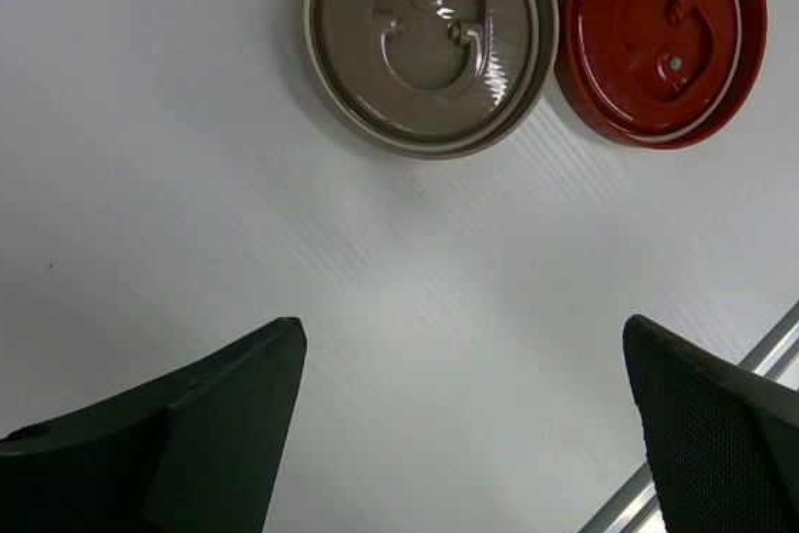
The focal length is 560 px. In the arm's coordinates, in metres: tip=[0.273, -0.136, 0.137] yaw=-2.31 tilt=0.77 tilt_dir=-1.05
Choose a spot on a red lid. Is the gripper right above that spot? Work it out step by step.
Red lid: at (661, 31)
Spot straight below the gripper: (388, 264)
Offset right in the image ≈ 0.141 m
Offset up in the image ≈ 0.115 m
Image right, in the arm's axes = (cos(yaw), sin(yaw)) = (cos(-2.31), sin(-2.31)) = (-0.674, -0.739)
Image up, in the arm's axes = (-sin(yaw), cos(yaw)) = (0.739, -0.674)
Move = offset right × image right + offset up × image up = 0.141 × (-0.674, -0.739) + 0.115 × (0.739, -0.674) = (-0.010, -0.182) m
New position = tip + move = (0.273, -0.136) + (-0.010, -0.182) = (0.263, -0.318) m
Distance to move = √((-0.010)² + (-0.182)²) = 0.182 m
Lined up (within 0.02 m)? 0.182 ≥ 0.02, so no
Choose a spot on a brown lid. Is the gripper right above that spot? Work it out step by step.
Brown lid: at (427, 31)
Spot straight below the gripper: (388, 264)
Offset right in the image ≈ 0.018 m
Offset up in the image ≈ 0.105 m
Image right, in the arm's axes = (cos(yaw), sin(yaw)) = (cos(-2.31), sin(-2.31)) = (-0.674, -0.739)
Image up, in the arm's axes = (-sin(yaw), cos(yaw)) = (0.739, -0.674)
Move = offset right × image right + offset up × image up = 0.018 × (-0.674, -0.739) + 0.105 × (0.739, -0.674) = (0.065, -0.084) m
New position = tip + move = (0.273, -0.136) + (0.065, -0.084) = (0.338, -0.220) m
Distance to move = √(0.065² + (-0.084)²) = 0.106 m
Lined up (within 0.02 m)? 0.106 ≥ 0.02, so no
